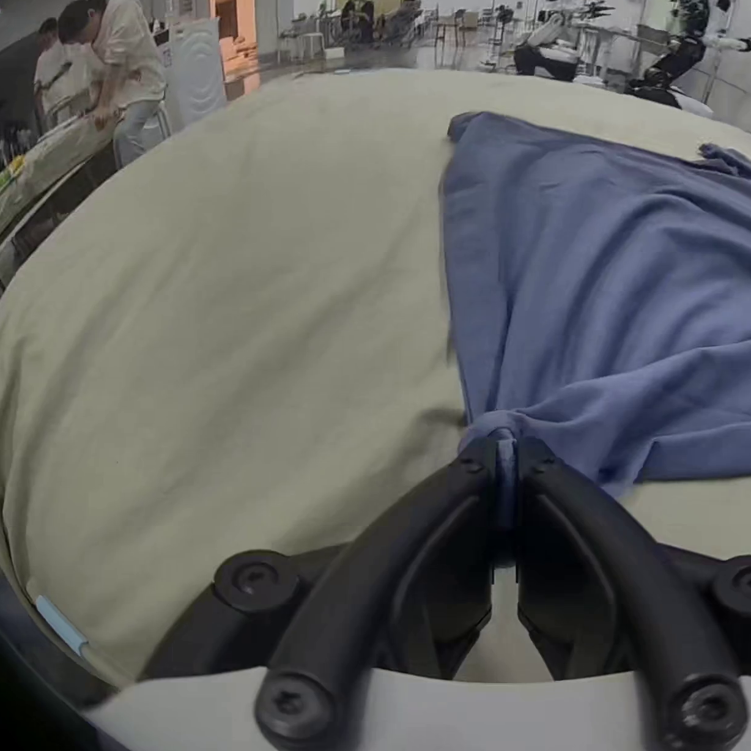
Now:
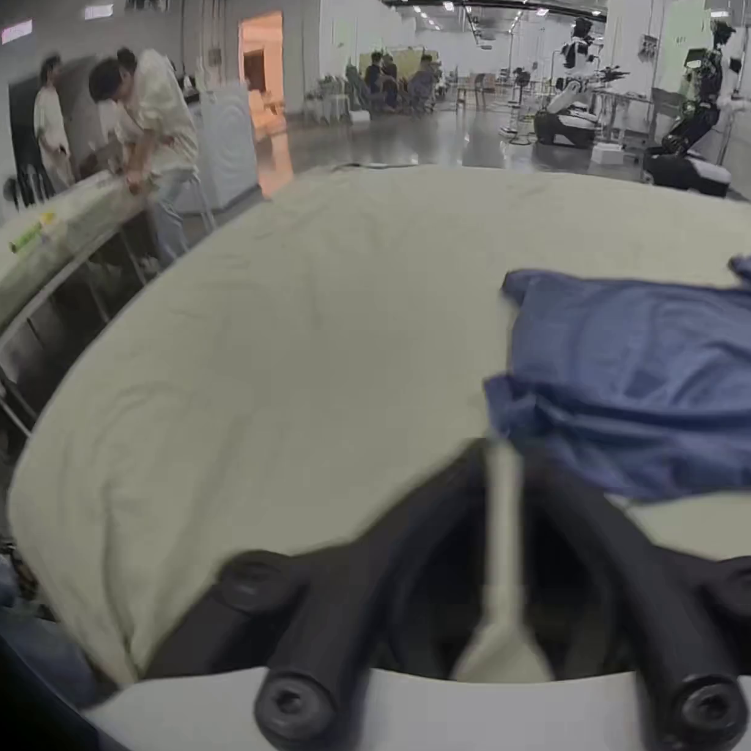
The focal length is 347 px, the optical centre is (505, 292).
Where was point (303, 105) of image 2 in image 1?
[276, 45]
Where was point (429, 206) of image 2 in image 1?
[385, 93]
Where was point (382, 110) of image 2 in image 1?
[357, 47]
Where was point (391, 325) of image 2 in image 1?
[320, 166]
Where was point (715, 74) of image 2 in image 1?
[702, 10]
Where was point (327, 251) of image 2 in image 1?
[274, 127]
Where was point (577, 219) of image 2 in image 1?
[539, 103]
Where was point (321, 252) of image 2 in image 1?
[268, 129]
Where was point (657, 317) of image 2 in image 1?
[614, 163]
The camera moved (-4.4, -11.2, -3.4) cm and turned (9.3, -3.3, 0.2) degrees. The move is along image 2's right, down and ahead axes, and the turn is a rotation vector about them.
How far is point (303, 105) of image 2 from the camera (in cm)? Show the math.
In image 1: (276, 45)
Lens distortion: too large to triangulate
Depth ~ 541.1 cm
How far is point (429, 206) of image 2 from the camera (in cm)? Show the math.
In image 1: (385, 93)
Lens distortion: too large to triangulate
Depth ~ 67.9 cm
